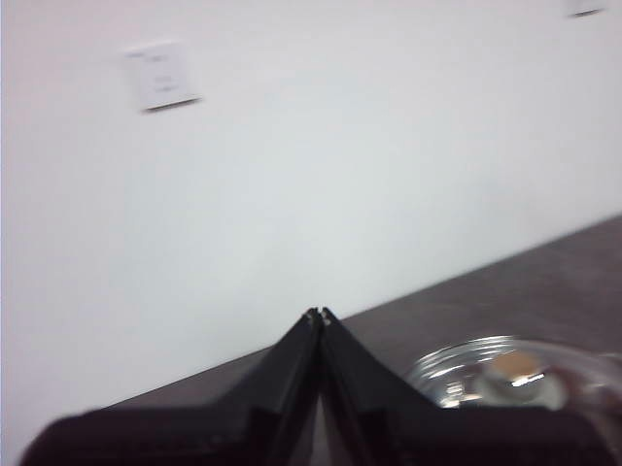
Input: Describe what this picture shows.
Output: A tilted, blurry view shows a white wall above a dark surface with a round, shiny metallic object on it, and dark gripper fingers in the foreground.
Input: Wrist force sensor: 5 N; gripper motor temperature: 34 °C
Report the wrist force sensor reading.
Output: 5 N
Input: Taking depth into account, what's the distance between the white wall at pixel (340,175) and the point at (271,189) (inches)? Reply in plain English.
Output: Straight-line distance, the white wall at pixel (340,175) to the point at (271,189): 5.3 inches.
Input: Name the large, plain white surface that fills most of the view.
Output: a wall
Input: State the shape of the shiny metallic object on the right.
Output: round
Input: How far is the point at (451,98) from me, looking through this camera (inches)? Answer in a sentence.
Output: The point at (451,98) sits 33.6 inches from the camera.
